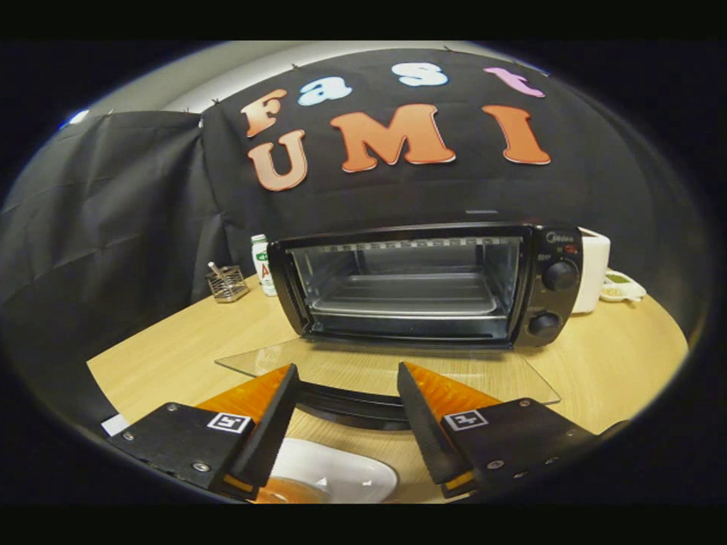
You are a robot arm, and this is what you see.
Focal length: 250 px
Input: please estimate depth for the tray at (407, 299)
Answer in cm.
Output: 31.8 cm
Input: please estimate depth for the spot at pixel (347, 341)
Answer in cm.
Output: 29.8 cm
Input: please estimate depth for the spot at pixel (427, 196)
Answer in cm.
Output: 73.5 cm
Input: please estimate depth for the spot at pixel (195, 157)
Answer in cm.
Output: 86.4 cm
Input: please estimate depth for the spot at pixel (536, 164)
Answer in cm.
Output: 55.6 cm
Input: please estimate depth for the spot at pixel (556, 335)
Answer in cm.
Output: 20.9 cm
